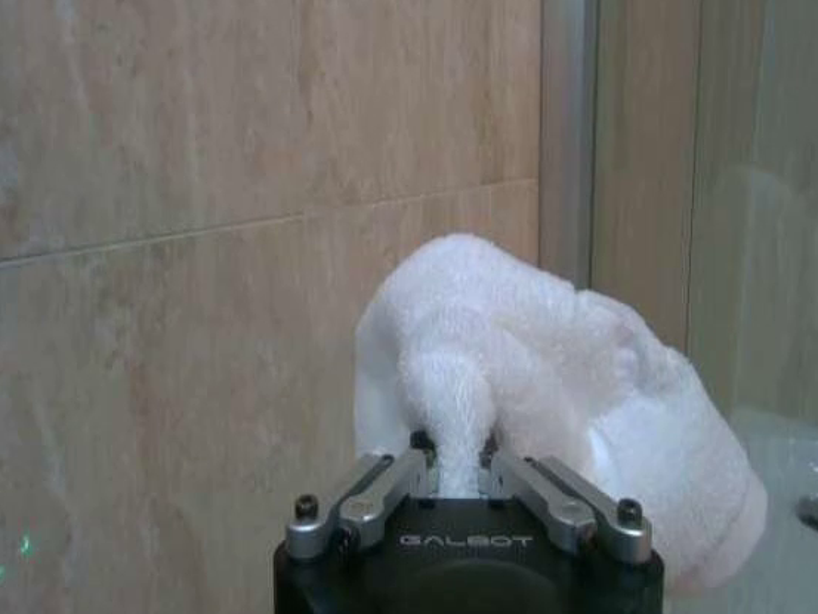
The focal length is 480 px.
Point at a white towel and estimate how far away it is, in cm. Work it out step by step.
Position in the image: (477, 345)
Endpoints: (361, 321), (765, 506)
Size in the image = sqrt((765 - 361)**2 + (506 - 321)**2) = 444 px
True size ~ 19.8 cm
Distance = focal length * true size / size in the image = 480 * 19.8 / 444 = 21.4 cm
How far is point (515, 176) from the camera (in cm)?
42.1
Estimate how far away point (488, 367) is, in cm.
19.4
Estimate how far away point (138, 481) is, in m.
0.241
